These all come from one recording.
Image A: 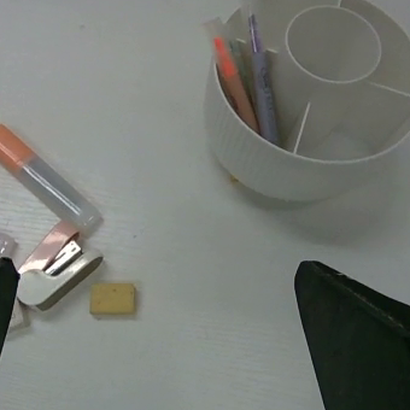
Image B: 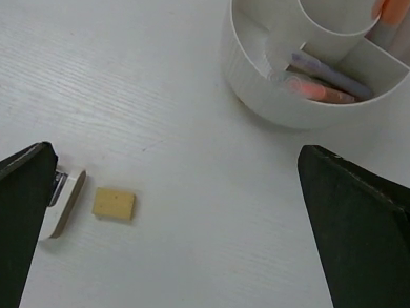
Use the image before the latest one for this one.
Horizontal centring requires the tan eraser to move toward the right.
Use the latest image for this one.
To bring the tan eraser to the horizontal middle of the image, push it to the right.
